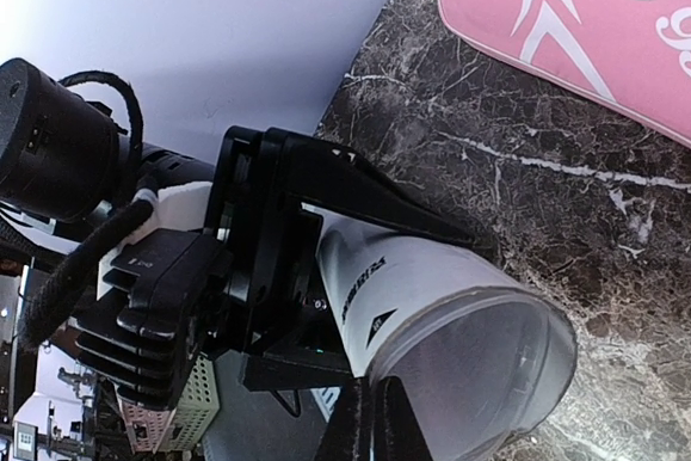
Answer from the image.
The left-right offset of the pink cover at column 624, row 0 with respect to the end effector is 201 millimeters right.
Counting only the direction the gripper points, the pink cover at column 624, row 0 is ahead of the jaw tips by 237 millimeters.
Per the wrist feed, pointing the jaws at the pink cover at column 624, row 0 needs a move up.
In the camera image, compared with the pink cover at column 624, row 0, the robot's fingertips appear lower.
